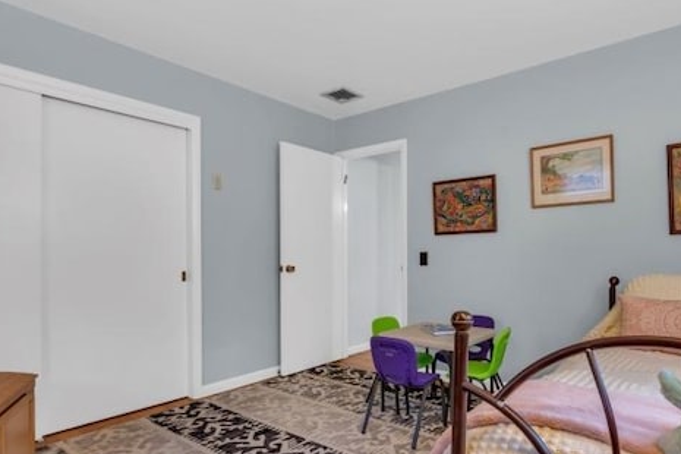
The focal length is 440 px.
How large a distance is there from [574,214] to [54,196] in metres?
3.32

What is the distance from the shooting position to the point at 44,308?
275cm

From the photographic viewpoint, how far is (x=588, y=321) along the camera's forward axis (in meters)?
2.81

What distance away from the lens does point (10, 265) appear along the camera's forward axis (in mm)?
2584

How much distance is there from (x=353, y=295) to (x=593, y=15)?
3.33 meters

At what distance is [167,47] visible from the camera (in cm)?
313

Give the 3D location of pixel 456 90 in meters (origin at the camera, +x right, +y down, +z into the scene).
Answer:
(0.97, -1.13, 3.61)

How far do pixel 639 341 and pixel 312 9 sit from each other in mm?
2393

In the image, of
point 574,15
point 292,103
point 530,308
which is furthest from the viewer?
point 292,103

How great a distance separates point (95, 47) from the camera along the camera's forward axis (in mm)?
2996

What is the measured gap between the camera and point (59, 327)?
9.17 feet

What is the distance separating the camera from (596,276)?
278 centimetres

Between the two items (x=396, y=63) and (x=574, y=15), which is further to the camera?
(x=396, y=63)

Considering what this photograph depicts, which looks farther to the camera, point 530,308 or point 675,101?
point 530,308

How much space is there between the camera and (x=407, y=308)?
3.81 meters

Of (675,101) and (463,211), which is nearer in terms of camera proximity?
(675,101)

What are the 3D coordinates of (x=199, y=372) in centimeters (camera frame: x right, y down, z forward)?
(-104, 110, 335)

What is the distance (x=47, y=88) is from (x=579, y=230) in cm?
343

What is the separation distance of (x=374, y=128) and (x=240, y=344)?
2285 millimetres

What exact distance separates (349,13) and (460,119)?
138 centimetres

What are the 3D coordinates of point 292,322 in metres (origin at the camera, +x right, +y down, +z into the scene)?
(-0.41, 0.85, 3.88)

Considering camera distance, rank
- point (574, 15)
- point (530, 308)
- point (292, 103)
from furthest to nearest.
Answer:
1. point (292, 103)
2. point (530, 308)
3. point (574, 15)

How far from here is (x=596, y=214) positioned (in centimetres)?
281
